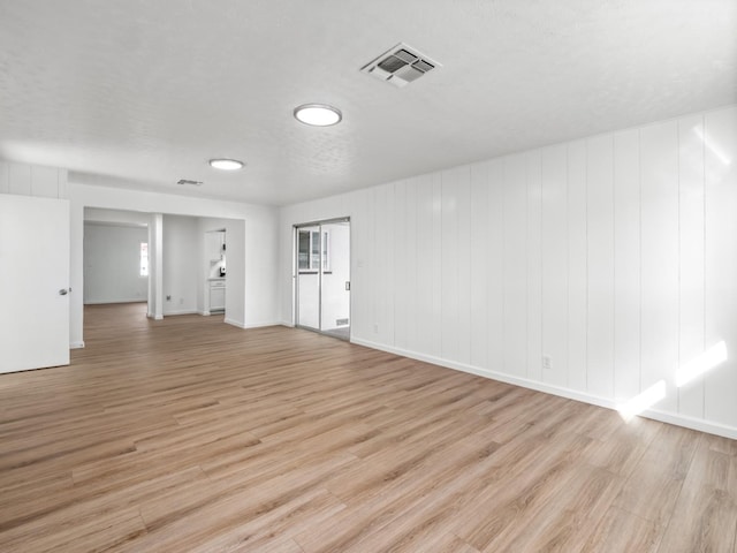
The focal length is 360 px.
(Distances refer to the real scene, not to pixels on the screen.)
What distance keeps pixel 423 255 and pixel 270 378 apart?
2529mm

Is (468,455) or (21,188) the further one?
(21,188)

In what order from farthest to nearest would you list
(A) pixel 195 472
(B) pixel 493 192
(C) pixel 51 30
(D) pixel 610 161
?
1. (B) pixel 493 192
2. (D) pixel 610 161
3. (A) pixel 195 472
4. (C) pixel 51 30

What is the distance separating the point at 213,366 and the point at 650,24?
5077mm

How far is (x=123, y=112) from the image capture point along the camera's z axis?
286 cm

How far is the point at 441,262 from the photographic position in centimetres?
471

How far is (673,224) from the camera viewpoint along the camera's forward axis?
298cm

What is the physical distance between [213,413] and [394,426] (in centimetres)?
160

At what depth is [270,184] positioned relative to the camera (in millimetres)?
5574

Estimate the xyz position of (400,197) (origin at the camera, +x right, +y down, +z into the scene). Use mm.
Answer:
(463, -1153, 5242)

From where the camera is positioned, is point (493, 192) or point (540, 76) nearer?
point (540, 76)

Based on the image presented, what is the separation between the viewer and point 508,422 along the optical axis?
9.87 ft

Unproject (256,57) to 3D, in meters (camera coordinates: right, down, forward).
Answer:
(-0.66, -1.29, 2.10)

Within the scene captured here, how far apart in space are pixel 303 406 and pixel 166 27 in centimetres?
293

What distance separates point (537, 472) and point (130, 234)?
44.3ft

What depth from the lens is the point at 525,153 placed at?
12.7ft

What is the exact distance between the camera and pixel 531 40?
1963 millimetres

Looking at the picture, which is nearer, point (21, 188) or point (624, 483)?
point (624, 483)

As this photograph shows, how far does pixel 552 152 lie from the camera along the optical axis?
12.0ft

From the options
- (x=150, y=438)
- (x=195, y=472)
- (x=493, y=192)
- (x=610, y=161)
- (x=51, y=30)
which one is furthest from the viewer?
(x=493, y=192)

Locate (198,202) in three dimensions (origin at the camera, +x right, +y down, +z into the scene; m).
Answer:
(-3.16, -1.38, 6.67)

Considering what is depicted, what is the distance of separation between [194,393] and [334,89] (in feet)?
10.4

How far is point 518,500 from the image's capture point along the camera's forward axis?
2.00 m
